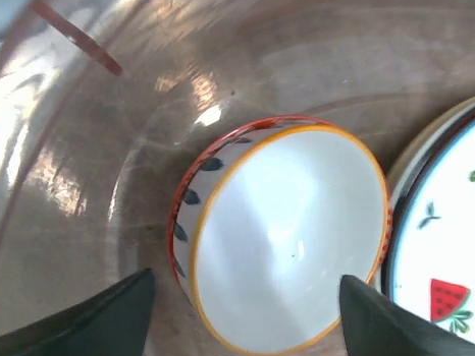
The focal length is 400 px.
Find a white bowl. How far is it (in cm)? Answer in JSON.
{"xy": [320, 226], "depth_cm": 20.2}
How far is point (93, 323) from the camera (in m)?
0.096
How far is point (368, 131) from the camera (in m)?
0.259
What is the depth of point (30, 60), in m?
0.203
